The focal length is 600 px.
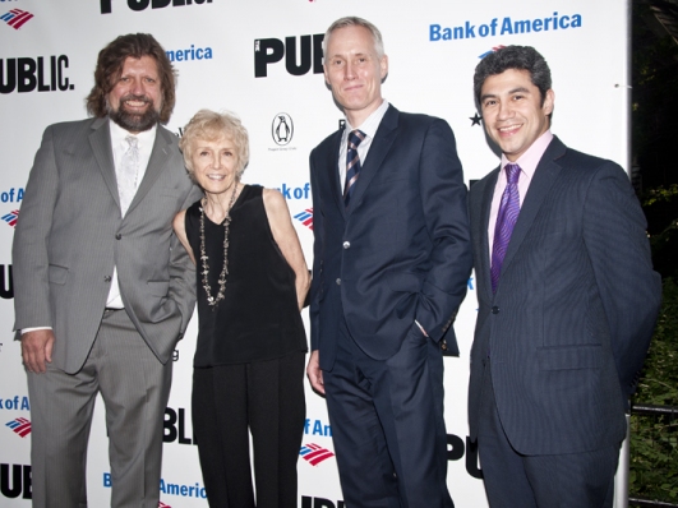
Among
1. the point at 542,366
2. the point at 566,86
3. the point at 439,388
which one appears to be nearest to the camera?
the point at 542,366

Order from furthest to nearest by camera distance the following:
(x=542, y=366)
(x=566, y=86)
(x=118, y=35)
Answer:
(x=118, y=35)
(x=566, y=86)
(x=542, y=366)

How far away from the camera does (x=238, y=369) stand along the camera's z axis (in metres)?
2.40

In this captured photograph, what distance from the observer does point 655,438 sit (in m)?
4.09

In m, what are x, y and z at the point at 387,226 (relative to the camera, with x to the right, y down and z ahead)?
(0.18, -0.10, 2.25)

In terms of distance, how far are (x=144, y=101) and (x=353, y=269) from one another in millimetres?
1314

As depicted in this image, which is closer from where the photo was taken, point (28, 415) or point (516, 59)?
point (516, 59)

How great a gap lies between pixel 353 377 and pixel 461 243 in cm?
67

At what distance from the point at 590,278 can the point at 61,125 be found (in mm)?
2397

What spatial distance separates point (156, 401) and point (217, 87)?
1680 mm

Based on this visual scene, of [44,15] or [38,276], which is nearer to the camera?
[38,276]

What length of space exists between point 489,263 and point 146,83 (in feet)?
5.97

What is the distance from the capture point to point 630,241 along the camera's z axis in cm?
178

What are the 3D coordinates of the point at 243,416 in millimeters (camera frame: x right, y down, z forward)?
(-388, 659, 2403)

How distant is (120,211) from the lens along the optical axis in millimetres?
2646

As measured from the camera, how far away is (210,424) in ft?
7.87

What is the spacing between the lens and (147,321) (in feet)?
8.76

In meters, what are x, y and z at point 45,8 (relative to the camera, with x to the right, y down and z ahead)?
(-1.71, -1.43, 3.44)

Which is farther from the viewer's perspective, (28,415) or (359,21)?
(28,415)

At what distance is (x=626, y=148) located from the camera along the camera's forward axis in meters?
2.67

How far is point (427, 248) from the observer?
7.56ft

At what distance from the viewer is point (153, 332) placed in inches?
106

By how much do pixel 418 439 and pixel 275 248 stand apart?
97 cm
